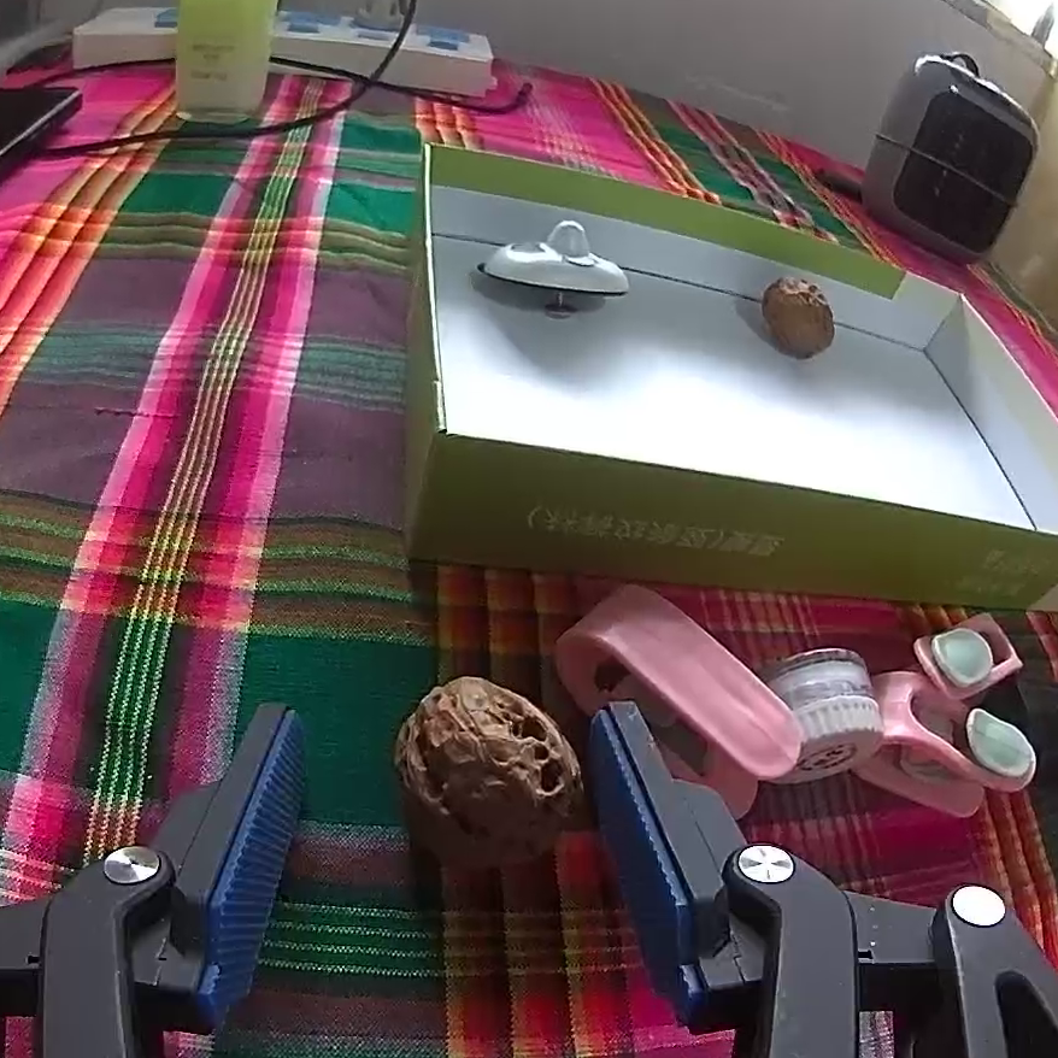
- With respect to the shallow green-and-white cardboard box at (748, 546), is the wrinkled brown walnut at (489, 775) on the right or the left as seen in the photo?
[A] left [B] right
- A
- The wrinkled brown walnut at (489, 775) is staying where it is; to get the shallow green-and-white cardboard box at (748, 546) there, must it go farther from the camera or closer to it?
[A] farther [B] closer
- B
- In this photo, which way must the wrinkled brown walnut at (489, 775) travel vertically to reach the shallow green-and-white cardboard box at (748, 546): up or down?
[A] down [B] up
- B
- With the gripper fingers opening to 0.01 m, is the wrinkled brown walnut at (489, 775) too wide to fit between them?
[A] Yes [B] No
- A
